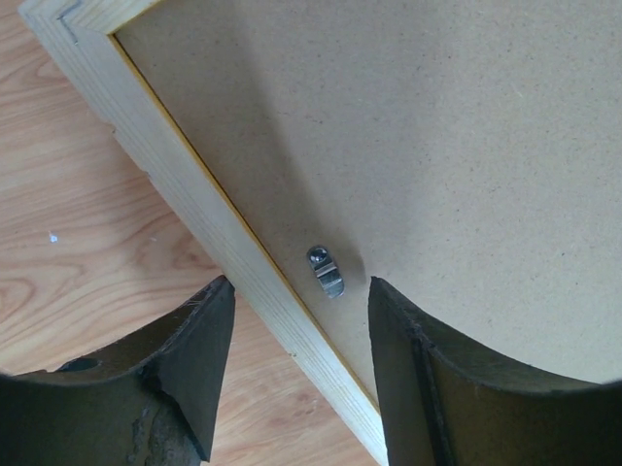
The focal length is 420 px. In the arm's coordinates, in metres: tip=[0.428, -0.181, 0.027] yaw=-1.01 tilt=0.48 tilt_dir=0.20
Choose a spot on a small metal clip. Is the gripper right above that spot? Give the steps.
Small metal clip: pixel (323, 266)
Where the gripper would land: (294, 269)
Error right in the image ≈ 0.010 m
Error up in the image ≈ 0.002 m
Image right, in the arm's axes = (cos(yaw), sin(yaw)) = (cos(-1.01), sin(-1.01)) = (0.532, -0.847)
Image up, in the arm's axes = (-sin(yaw), cos(yaw)) = (0.847, 0.532)
Move = error right × image right + error up × image up = 0.010 × (0.532, -0.847) + 0.002 × (0.847, 0.532) = (0.007, -0.007) m
Target = tip + move = (0.428, -0.181) + (0.007, -0.007) = (0.435, -0.188) m
Distance to move = √(0.007² + (-0.007)²) = 0.010 m
Lined up (within 0.02 m)? 0.010 < 0.02, so yes
